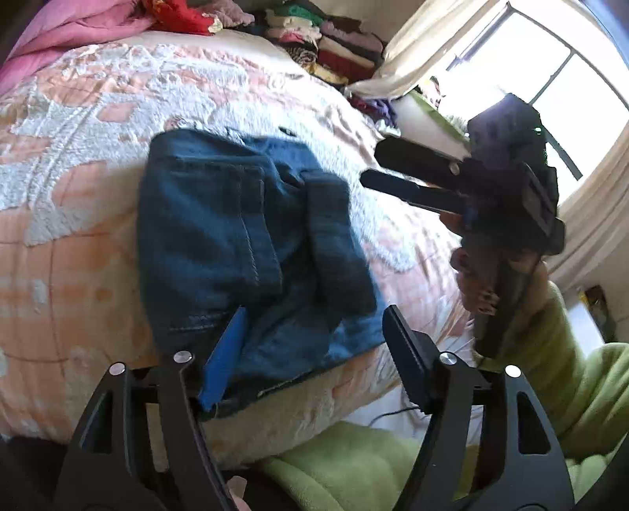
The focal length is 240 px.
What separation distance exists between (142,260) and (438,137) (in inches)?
75.74

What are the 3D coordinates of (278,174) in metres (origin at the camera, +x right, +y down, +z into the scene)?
(-0.024, -0.052, 0.157)

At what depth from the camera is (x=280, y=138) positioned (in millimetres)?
242

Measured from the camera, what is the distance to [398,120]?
164.9 cm

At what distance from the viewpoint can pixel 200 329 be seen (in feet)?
0.330

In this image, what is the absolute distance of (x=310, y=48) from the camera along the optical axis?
4.111 feet

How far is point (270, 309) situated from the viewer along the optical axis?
0.119 metres

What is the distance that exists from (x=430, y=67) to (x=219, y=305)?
76.41 inches

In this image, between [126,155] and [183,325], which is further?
[126,155]

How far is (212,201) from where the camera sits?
0.130 m

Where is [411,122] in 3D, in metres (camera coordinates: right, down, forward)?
(0.769, -1.016, 1.597)

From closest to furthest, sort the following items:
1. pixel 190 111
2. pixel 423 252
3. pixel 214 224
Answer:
pixel 214 224 < pixel 190 111 < pixel 423 252

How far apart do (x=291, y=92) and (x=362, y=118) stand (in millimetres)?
261

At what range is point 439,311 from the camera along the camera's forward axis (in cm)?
30.0

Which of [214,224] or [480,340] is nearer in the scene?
[214,224]

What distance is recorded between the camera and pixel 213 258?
117 millimetres

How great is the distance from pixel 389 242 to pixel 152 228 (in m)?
0.256
